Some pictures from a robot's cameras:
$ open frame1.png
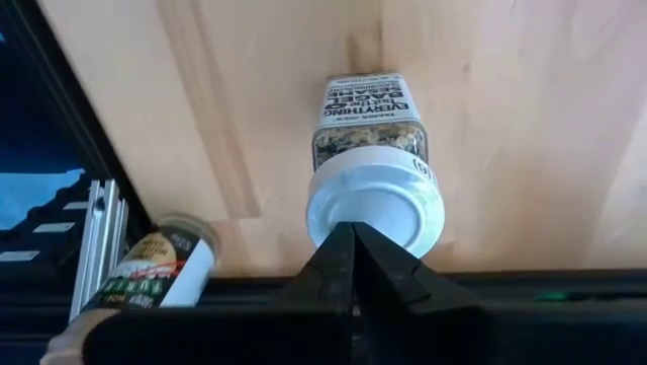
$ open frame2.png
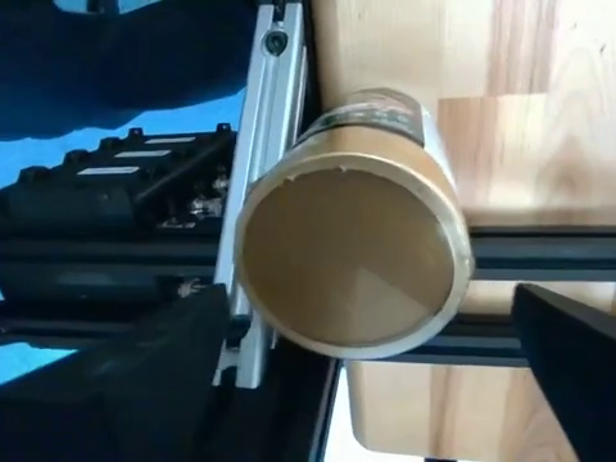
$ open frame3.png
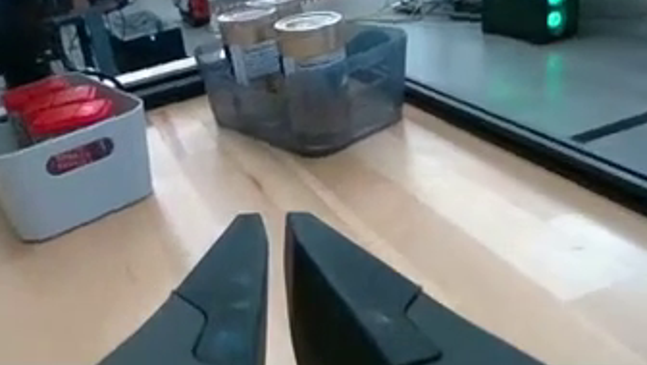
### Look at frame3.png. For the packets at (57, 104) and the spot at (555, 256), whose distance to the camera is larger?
the packets at (57, 104)

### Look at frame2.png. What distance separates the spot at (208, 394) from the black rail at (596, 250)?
17.7 cm

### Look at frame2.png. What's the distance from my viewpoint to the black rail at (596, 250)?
17.9 cm

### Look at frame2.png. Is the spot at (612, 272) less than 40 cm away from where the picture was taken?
yes

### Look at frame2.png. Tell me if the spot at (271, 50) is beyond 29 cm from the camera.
no

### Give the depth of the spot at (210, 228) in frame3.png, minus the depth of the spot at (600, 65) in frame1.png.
29.6 cm

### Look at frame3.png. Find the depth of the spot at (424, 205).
46.7 cm

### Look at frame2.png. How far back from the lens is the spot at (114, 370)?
6.3 cm

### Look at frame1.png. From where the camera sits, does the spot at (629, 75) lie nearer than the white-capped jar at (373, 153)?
no

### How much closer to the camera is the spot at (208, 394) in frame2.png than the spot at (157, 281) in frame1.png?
10.6 cm

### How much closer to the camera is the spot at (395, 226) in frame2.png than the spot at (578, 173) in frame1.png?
10.1 cm

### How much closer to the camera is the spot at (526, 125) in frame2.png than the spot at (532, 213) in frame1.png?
3.7 cm

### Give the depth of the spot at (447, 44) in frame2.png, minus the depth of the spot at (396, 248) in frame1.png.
8.9 cm

